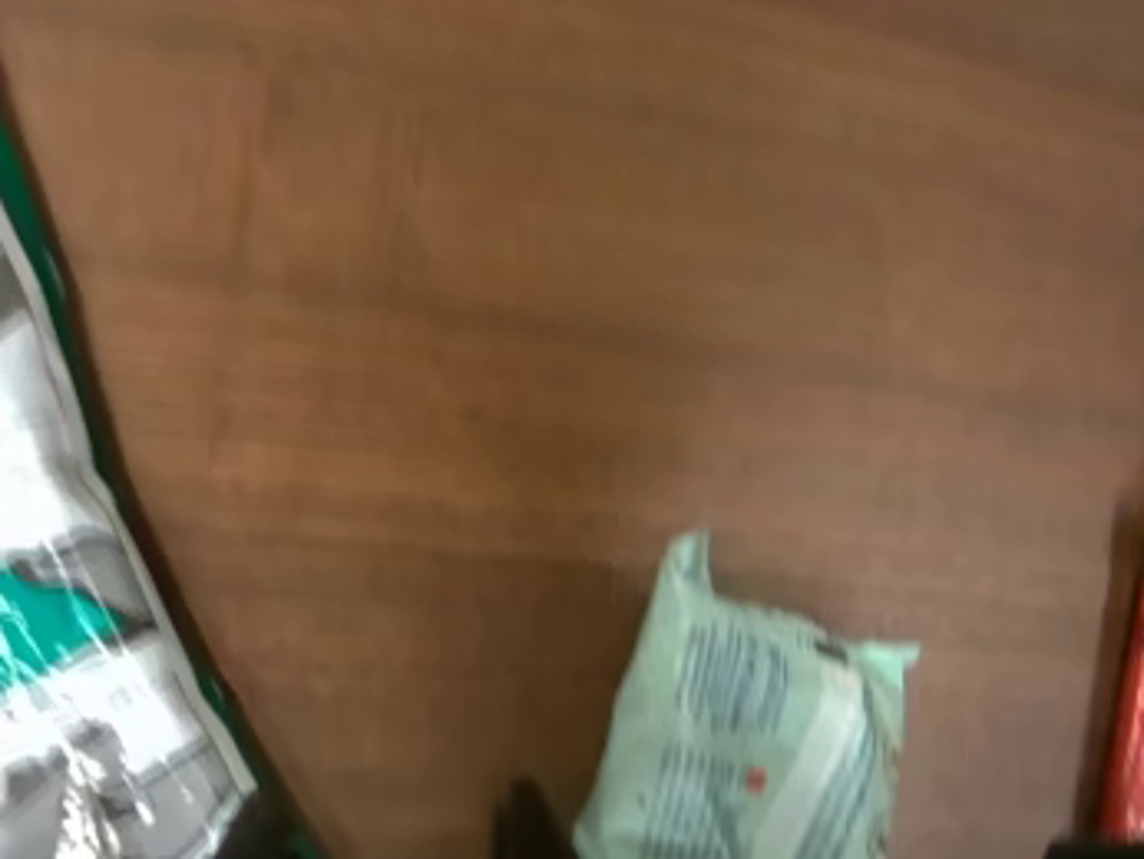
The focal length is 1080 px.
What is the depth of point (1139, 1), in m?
0.336
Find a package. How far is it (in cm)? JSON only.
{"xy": [735, 824], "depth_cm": 23.3}
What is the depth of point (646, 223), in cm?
27.3
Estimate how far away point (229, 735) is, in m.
0.220
